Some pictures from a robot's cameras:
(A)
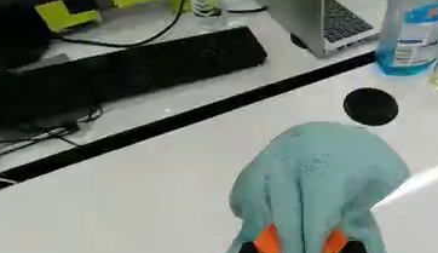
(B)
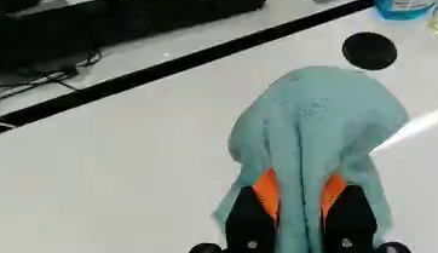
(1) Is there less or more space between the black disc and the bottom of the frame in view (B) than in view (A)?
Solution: more
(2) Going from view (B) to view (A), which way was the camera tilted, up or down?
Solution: up
